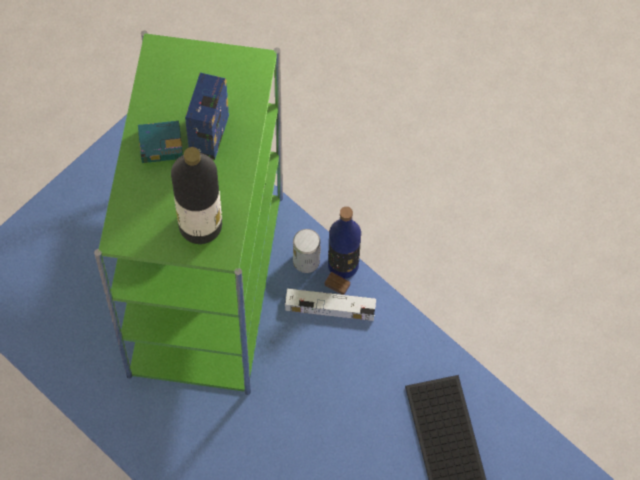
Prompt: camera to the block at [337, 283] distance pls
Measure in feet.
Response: 14.1

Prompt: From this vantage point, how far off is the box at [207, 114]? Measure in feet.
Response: 11.5

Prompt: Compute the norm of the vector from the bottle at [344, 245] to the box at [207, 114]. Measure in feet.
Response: 2.5

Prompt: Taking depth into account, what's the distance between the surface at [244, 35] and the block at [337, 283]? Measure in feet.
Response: 5.2

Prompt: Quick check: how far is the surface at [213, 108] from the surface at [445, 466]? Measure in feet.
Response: 3.6

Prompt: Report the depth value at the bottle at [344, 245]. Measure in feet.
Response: 13.6

